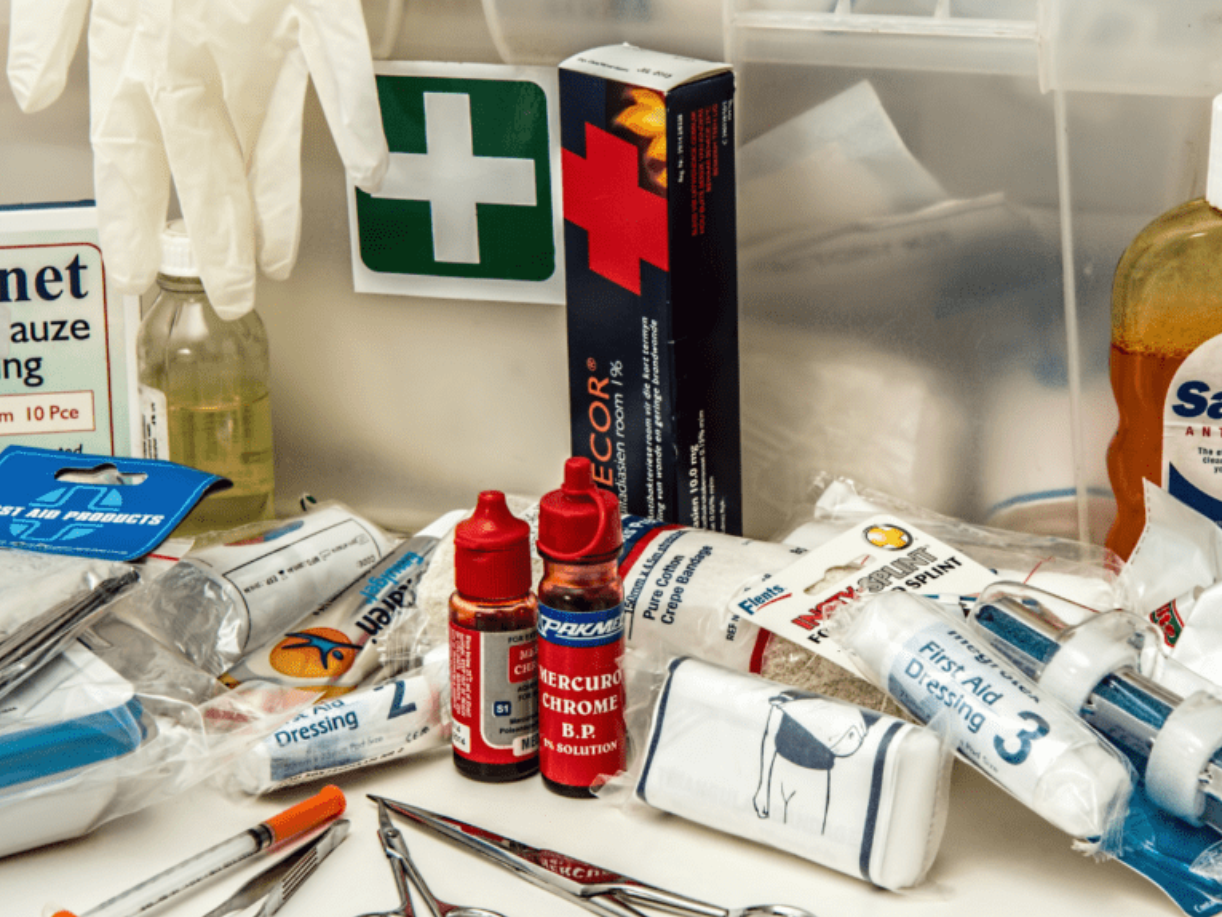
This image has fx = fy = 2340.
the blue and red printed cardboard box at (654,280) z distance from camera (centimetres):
68.6
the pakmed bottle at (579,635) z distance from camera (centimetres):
61.7
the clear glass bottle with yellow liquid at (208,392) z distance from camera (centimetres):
76.1
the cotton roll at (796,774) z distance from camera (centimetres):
59.6
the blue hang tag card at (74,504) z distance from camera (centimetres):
70.1
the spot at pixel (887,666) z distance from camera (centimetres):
60.7
